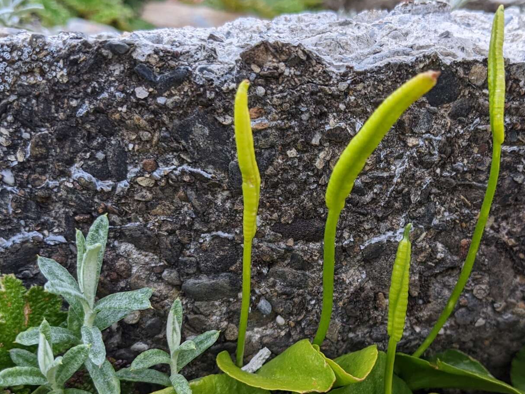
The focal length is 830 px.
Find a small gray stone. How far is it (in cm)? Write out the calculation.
Location: (211, 287)
Opposite edges: (182, 291), (239, 284)
Apparent span = √((239 − 182)² + (291 − 284)²) = 57 px
Actual span ≈ 1.4 cm
Distance = focal length × actual span ÷ apparent span = 830 × 1.4 ÷ 57 = 20.4 cm
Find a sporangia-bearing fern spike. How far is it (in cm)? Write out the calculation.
Location: (494, 166)
Opposite edges: (419, 355), (501, 6)
Apparent span = √((501 − 419)² + (355 − 6)²) = 359 px
Actual span ≈ 7.9 cm
Distance = focal length × actual span ÷ apparent span = 830 × 7.9 ÷ 359 = 18.3 cm
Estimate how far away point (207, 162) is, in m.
0.19
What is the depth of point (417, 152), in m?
0.20
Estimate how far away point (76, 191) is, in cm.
19.0
